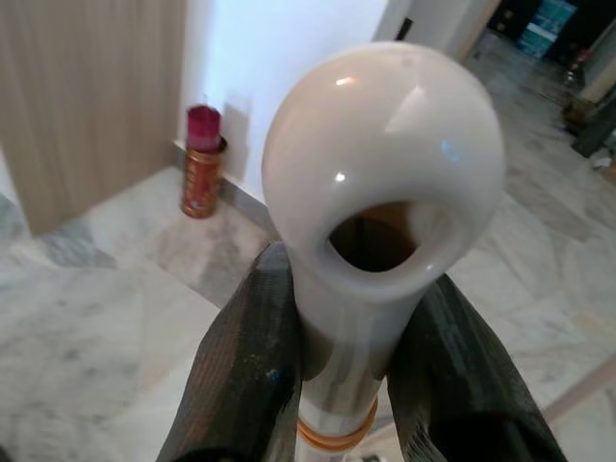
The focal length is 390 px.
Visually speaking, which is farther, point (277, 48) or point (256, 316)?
point (277, 48)

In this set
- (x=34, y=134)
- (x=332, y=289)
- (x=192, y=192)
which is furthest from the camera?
(x=192, y=192)

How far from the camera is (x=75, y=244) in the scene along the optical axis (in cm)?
94.2

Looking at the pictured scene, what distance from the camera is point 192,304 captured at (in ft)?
3.091

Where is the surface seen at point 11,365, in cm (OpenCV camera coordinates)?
(-62.5, 27.7, 80.3)

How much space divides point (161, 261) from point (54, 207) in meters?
0.271

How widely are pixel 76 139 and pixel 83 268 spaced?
11.67 inches

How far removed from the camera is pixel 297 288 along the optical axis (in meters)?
0.064

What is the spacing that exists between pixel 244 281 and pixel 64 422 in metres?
0.950

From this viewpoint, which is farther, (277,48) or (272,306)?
(277,48)

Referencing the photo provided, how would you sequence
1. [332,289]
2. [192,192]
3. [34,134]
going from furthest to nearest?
[192,192] → [34,134] → [332,289]

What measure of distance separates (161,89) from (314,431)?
41.66 inches

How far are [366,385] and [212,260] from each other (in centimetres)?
100.1

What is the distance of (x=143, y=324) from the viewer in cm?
88.2

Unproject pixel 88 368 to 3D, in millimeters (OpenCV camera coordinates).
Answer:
(-478, 291, 823)

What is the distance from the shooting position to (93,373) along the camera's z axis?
822mm

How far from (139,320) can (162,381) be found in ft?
0.480

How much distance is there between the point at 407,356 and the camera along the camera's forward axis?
71 millimetres

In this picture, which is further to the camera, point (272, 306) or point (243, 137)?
point (243, 137)

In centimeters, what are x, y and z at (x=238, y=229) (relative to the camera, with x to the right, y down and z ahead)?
(-21.9, -0.4, 113.9)

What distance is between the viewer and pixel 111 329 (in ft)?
2.821

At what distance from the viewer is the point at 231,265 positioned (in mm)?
1051

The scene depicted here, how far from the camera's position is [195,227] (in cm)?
109.1
